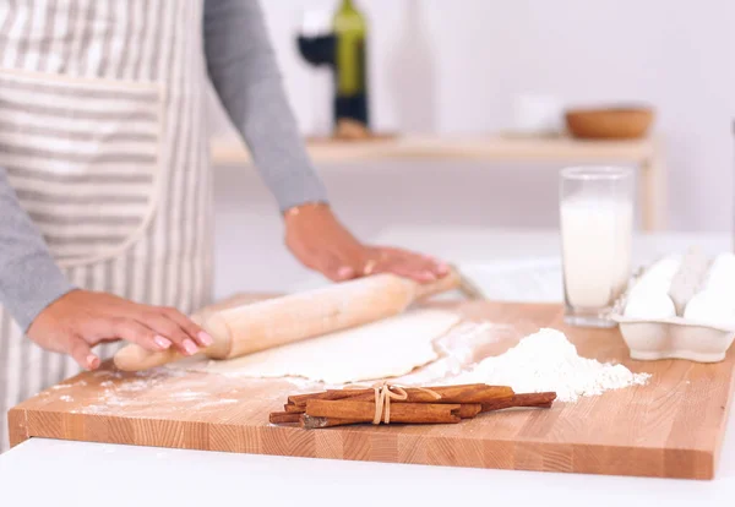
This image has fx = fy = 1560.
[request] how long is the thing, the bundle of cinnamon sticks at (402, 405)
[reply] I'd guess 0.22 m.
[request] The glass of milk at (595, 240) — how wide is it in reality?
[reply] I'd say 0.07 m.
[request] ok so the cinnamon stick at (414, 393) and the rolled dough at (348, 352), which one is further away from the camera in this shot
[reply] The rolled dough is further away.
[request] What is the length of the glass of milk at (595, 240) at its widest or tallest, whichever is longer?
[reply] Maybe 0.15 m.
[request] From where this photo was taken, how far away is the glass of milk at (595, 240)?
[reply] The camera is 1.49 m from the glass of milk at (595, 240).
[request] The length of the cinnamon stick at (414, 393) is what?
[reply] I'd guess 0.18 m.
